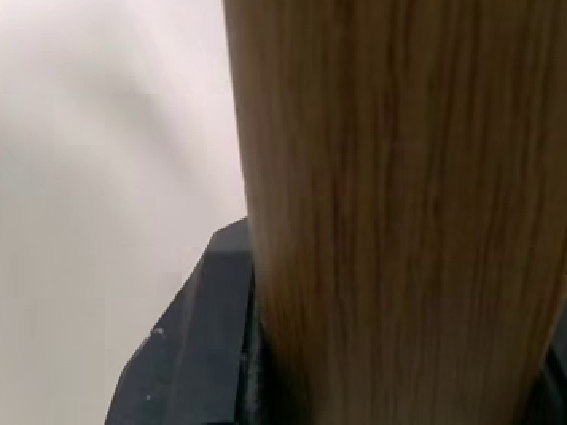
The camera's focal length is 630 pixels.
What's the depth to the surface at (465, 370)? 0.061 metres or so.
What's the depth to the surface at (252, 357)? 0.063 metres or so.
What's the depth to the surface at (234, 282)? 0.070 metres or so.
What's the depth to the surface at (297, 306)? 0.059 metres or so.
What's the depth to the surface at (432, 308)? 0.056 metres or so.
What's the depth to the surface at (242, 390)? 0.059 metres or so.
